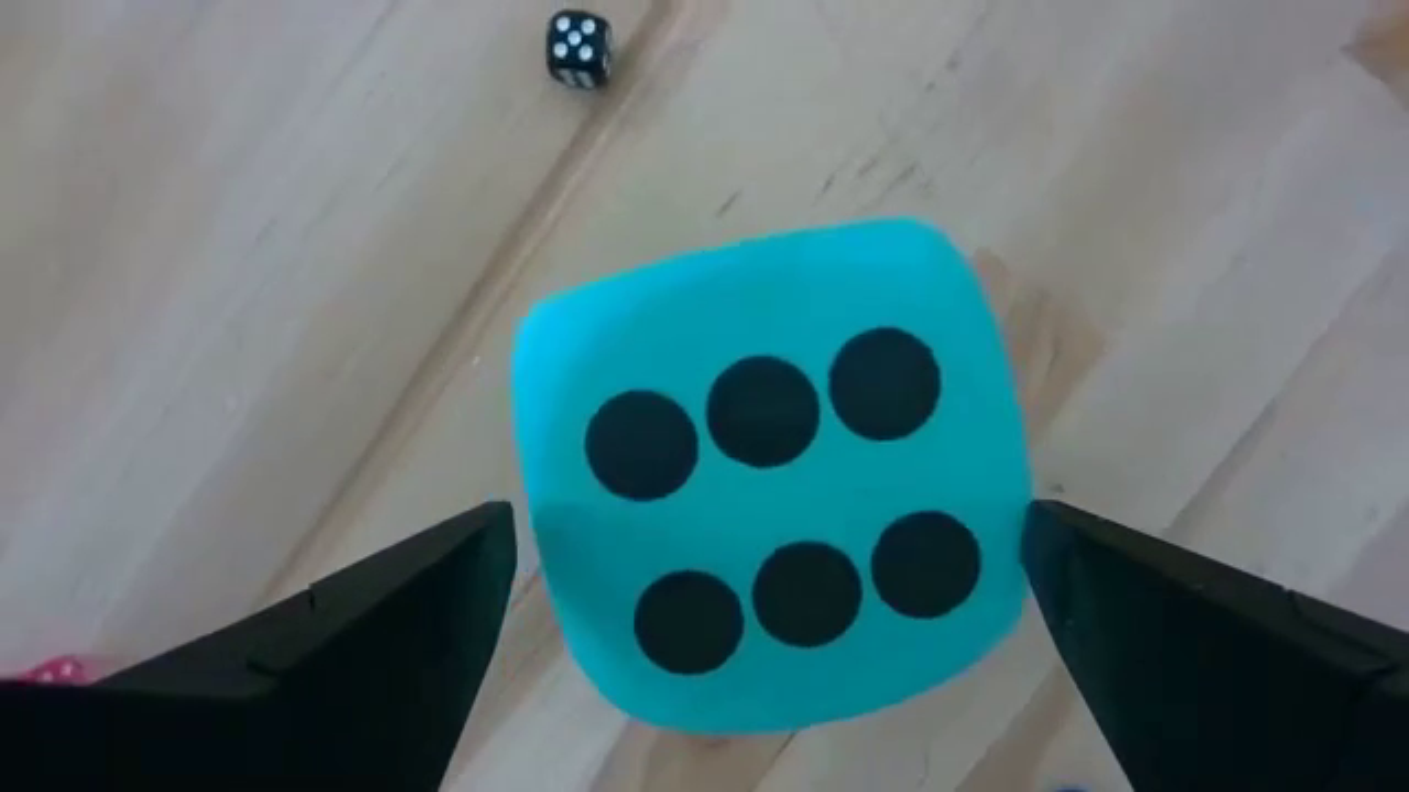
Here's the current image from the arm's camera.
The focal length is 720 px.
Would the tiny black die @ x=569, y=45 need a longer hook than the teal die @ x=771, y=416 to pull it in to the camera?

Yes

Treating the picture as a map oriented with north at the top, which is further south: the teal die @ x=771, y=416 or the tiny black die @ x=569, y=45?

The teal die

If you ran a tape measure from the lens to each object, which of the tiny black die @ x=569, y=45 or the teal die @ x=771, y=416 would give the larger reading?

The tiny black die

